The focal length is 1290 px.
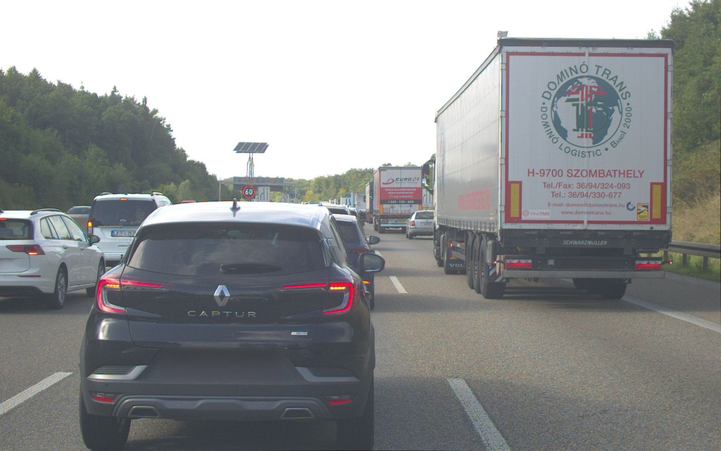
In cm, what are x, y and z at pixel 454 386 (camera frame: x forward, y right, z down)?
(1119, 84, 143)

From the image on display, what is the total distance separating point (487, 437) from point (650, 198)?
10.7m

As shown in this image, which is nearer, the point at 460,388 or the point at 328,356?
the point at 328,356

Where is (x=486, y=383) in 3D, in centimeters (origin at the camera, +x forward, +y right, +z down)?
(1135, 113, 142)

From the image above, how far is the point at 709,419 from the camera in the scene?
31.3ft

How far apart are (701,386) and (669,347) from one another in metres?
3.18

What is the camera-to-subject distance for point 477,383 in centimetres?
1138

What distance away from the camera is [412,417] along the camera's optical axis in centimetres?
952

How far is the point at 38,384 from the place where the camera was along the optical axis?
10.9 metres

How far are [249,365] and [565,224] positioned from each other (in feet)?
39.4

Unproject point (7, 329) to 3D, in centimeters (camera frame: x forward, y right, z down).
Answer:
(1581, -431, 133)

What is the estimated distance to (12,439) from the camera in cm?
848

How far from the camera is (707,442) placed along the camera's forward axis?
8.63 meters

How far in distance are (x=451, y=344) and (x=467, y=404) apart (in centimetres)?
446

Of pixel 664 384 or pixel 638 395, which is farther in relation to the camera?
pixel 664 384

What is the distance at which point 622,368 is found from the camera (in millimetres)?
12490

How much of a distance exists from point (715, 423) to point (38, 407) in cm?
506

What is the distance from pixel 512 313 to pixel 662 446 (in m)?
10.7

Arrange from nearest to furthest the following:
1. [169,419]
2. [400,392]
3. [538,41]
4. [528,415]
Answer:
[169,419] < [528,415] < [400,392] < [538,41]

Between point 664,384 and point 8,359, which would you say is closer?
point 664,384

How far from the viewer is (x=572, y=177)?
18.7 m

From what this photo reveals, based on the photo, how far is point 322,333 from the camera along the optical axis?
7.31m

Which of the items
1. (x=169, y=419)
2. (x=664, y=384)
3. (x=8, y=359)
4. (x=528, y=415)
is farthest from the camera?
(x=8, y=359)
